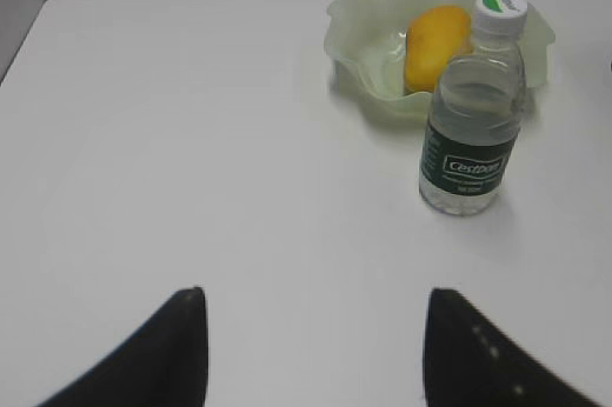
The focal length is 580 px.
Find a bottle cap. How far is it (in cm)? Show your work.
Pixel: (498, 14)
Opposite edges: (475, 8), (525, 19)
Apparent span = sqrt((525 - 475)**2 + (19 - 8)**2) = 51 px
Physical span ~ 3.0 cm
Depth = focal length * physical span / apparent span = 580 * 3.0 / 51 = 34.1 cm
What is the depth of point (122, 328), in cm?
39.2
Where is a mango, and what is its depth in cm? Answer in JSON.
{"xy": [438, 34], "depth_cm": 53.3}
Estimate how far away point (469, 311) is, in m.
0.106
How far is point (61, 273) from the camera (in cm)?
42.3
